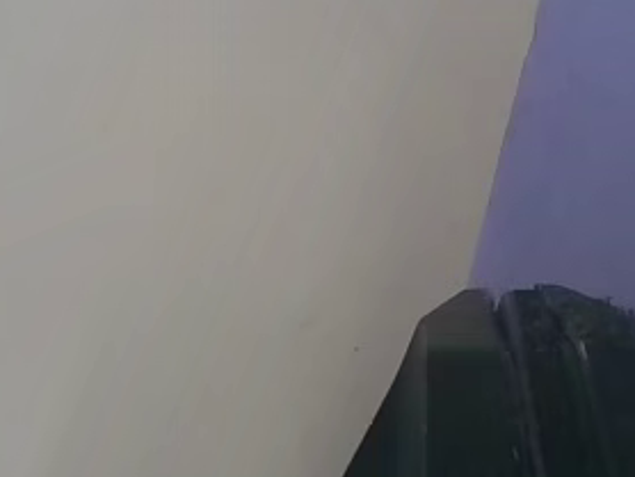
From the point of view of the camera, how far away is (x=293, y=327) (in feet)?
0.427

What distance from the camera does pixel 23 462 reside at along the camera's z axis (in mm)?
136

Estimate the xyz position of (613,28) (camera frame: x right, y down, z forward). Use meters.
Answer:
(0.040, -0.029, 0.119)

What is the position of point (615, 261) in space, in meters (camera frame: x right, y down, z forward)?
(0.034, 0.003, 0.099)

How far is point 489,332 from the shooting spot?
0.074 meters

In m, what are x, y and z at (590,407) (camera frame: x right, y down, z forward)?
(0.020, 0.012, 0.064)

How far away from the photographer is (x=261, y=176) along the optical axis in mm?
148

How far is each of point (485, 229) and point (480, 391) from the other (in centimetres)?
4.9

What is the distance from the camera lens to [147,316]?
0.142 m

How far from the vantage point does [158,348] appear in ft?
0.454

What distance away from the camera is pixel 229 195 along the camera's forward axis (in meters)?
0.149

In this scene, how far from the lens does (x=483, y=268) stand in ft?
0.352

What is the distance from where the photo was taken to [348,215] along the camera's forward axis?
0.135 m
